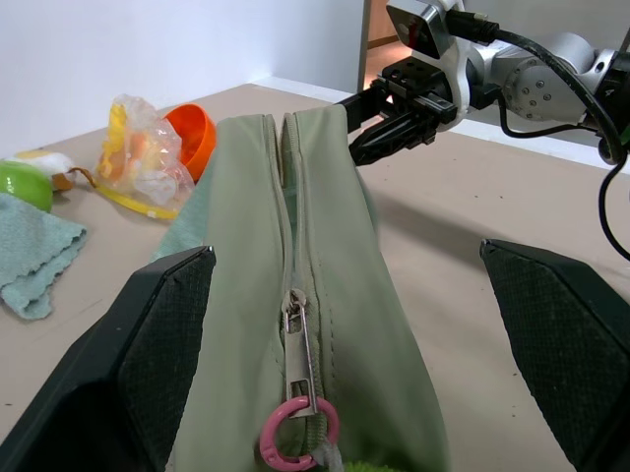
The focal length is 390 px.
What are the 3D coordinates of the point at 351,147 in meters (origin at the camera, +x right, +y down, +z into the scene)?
(0.028, -0.066, 0.289)

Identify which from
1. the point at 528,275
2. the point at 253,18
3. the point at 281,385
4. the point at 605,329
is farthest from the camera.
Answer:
the point at 253,18

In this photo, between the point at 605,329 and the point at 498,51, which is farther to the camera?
the point at 498,51

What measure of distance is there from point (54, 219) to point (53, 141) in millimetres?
308

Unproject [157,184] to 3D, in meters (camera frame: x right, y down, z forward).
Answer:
(-0.159, -0.052, 0.394)

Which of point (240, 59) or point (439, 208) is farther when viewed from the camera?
point (240, 59)

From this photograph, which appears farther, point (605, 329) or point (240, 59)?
point (240, 59)

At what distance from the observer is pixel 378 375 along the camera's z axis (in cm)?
16.2

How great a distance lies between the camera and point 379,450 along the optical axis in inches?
6.33

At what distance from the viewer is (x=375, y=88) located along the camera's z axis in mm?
316

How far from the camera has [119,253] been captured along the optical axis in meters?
0.389

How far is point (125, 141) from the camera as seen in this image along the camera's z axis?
44.5cm

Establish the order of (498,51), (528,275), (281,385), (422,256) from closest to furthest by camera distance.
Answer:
(528,275), (281,385), (498,51), (422,256)

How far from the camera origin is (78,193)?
473mm

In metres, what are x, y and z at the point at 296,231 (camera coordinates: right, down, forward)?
(-0.009, -0.002, 0.199)

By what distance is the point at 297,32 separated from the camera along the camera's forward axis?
37.53 inches

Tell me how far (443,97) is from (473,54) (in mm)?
43

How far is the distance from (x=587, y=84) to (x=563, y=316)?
0.284 metres

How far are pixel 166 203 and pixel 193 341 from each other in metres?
0.353

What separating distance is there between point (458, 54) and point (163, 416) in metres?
0.294

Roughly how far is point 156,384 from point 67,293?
0.337 meters

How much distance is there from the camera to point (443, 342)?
296mm

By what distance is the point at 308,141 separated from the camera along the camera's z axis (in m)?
0.238
